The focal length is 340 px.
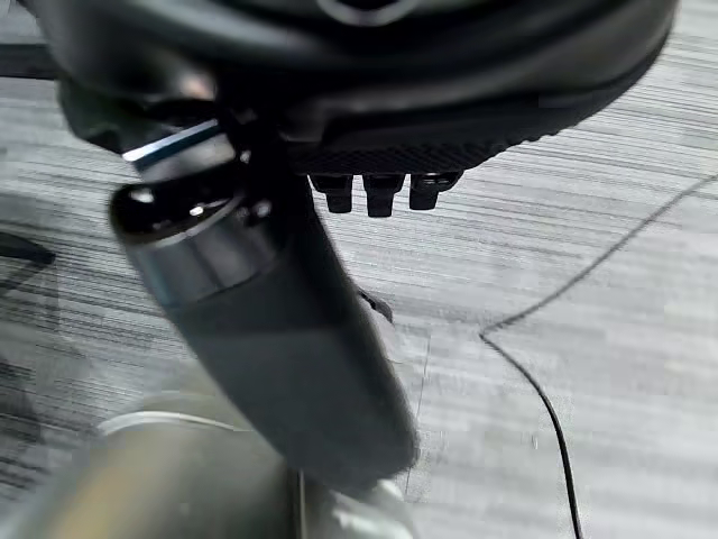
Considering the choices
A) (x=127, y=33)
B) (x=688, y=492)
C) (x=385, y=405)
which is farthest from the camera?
(x=688, y=492)

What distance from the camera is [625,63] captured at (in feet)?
0.200

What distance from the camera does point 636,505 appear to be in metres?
0.580

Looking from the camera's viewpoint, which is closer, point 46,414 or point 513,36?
point 513,36

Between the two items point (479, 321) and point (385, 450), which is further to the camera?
point (479, 321)

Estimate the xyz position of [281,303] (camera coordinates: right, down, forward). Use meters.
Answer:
(-0.014, 0.004, 0.062)

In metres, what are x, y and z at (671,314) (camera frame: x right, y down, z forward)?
(0.561, 0.061, 0.602)

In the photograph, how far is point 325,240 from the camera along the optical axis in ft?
0.229

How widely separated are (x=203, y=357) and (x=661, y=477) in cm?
82.9

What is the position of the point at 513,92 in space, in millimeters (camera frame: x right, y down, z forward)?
(28, -34, 62)

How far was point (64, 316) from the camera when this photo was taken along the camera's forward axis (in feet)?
2.248

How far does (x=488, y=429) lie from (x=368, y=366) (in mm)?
625

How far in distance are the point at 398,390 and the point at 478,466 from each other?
0.625 metres

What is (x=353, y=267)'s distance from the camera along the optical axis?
2.130ft

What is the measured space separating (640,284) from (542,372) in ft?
0.781

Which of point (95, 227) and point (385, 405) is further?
point (95, 227)

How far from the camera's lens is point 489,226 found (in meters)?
0.640

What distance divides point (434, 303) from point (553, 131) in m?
0.571

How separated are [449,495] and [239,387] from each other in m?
0.669

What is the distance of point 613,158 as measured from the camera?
25.08 inches

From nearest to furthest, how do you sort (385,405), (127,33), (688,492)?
(127,33) < (385,405) < (688,492)

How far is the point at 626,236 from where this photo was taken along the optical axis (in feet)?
2.039

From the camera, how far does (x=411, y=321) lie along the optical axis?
0.630 m
